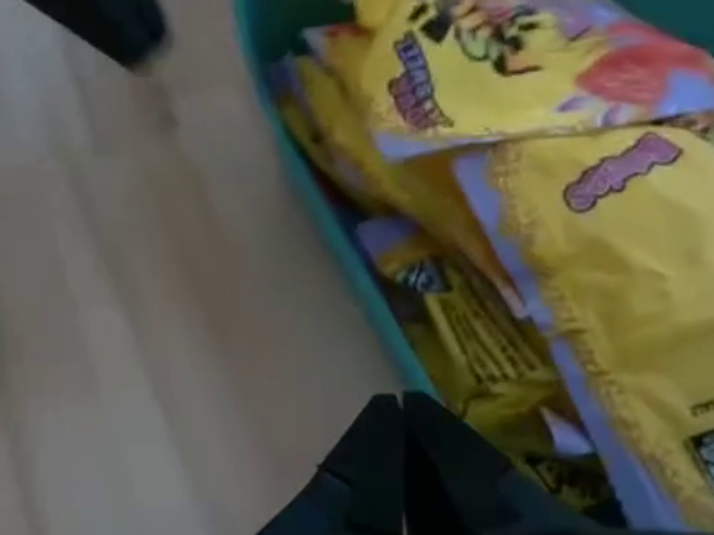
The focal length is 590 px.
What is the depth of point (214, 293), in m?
0.159
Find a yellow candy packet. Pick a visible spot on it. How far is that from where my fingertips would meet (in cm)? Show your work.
Where the fingertips would meet: pixel (387, 417), depth: about 10.9 cm
Yellow candy packet: pixel (497, 63), depth: about 11.5 cm
Forward = object depth - fingertip depth = 11.5 - 10.9 = 0.6 cm
Right of the fingertips: about 2.3 cm
Down from the fingertips: about -6.9 cm
Total distance = sqrt(forward^2 + right^2 + down^2) = sqrt(0.6^2 + 2.3^2 + (-6.9)^2) = 7.3 cm
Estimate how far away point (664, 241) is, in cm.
10.1
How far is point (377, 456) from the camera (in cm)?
7.8
